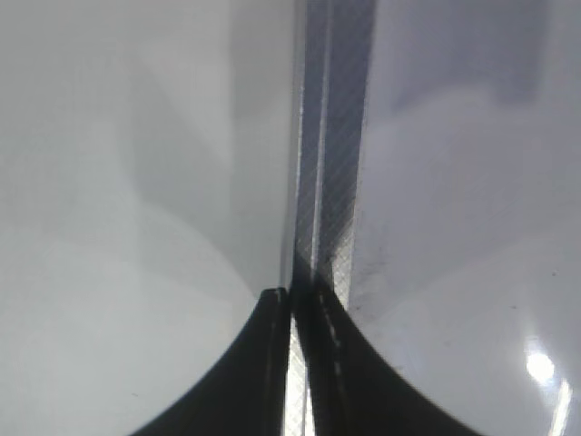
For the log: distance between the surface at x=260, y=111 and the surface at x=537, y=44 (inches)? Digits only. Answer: 2.9
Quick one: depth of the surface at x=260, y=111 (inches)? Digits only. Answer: 4.6
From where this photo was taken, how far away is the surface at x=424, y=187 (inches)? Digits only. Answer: 4.9
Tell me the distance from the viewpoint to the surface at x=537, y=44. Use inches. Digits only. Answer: 4.6
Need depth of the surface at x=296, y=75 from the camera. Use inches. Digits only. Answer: 4.5
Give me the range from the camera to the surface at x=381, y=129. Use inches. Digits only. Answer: 4.7
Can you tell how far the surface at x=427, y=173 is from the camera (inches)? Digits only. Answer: 4.9
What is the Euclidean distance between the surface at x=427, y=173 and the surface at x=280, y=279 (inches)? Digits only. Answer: 2.1
